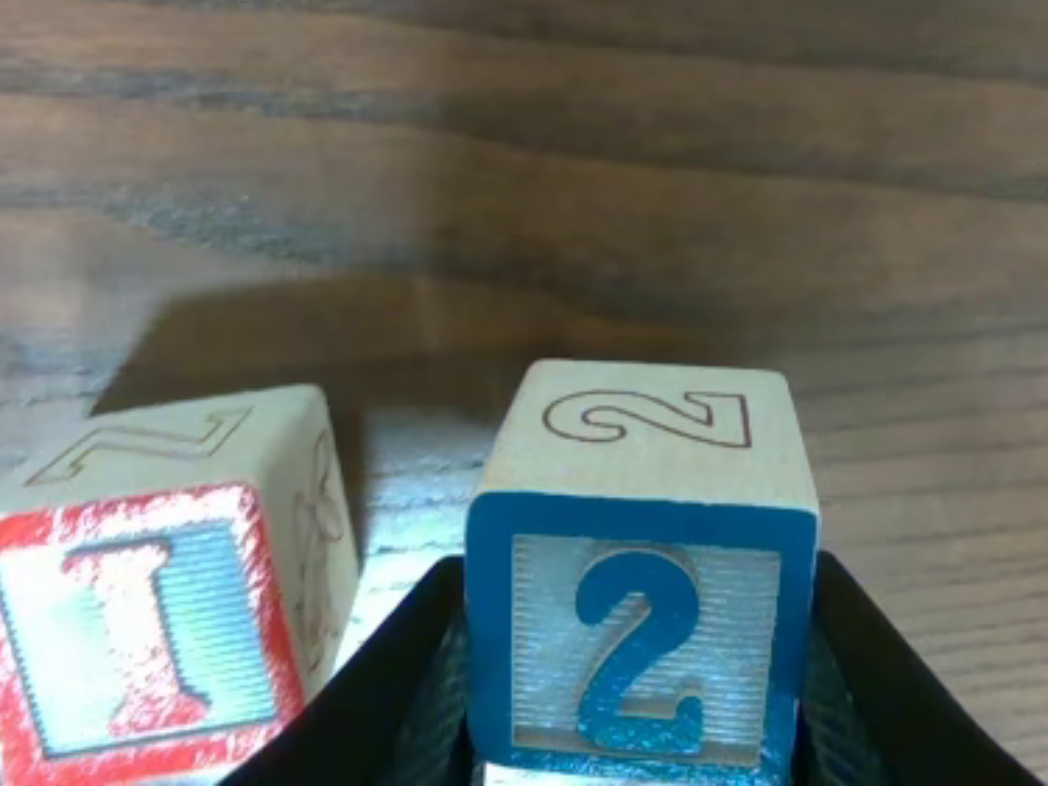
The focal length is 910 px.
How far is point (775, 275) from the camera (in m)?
0.12
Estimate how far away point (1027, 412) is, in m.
0.13
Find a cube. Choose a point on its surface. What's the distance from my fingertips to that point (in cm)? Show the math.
Where the fingertips would meet: at (614, 604), depth ≈ 9.5 cm
Cube: at (638, 566), depth ≈ 7.8 cm
Ahead = object depth - fingertip depth = 7.8 - 9.5 = -1.7 cm
Right of the fingertips ≈ 0.2 cm
Down from the fingertips ≈ -0.9 cm
Straight-line distance = √(ahead² + right² + down²) = √((-1.7)² + 0.2² + (-0.9)²) = 1.9 cm
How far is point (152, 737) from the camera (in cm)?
8.8
